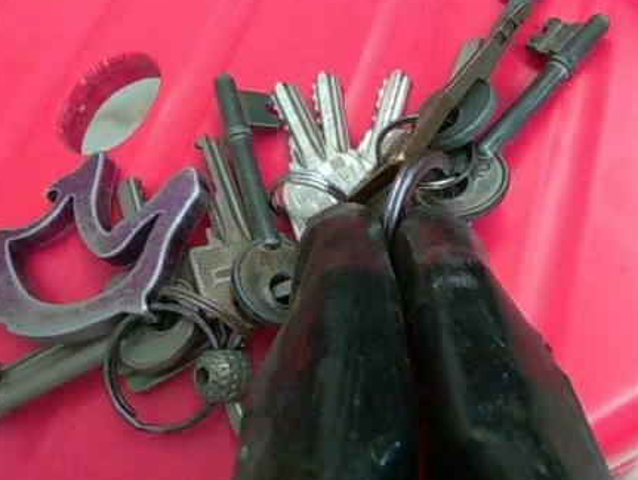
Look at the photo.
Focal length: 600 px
* **lens-to-point (557,54) distance:** 12.3 centimetres
* **foreground pick, point (126,68) vs point (162,273):** point (162,273)
* **d(point (548,215), point (184,341)):** 7.4 centimetres
